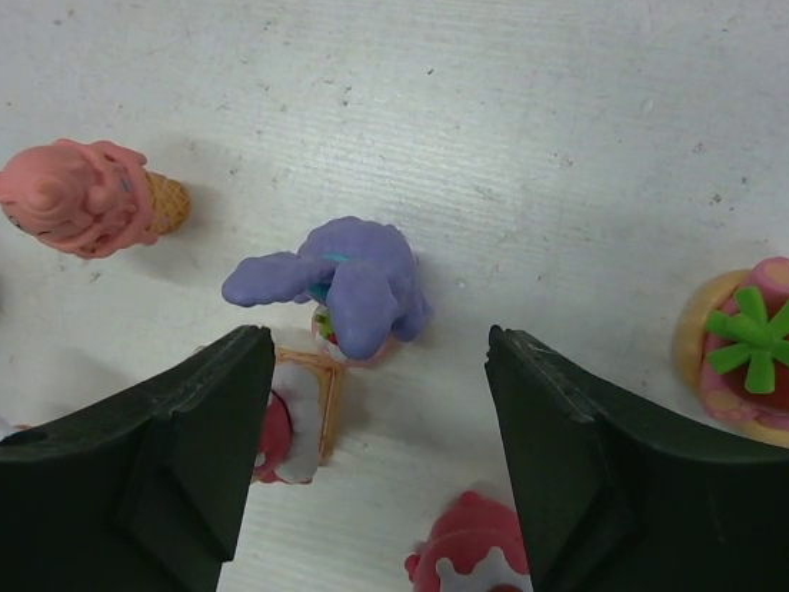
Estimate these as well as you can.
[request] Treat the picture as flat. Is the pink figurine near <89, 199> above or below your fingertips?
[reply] Above
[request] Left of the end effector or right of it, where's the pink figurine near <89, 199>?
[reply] left
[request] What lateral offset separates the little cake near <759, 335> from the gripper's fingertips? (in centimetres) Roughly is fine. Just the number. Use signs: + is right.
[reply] +9
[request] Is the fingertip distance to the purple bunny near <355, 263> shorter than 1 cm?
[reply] No
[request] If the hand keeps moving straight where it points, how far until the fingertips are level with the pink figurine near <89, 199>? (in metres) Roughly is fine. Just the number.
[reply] 0.03
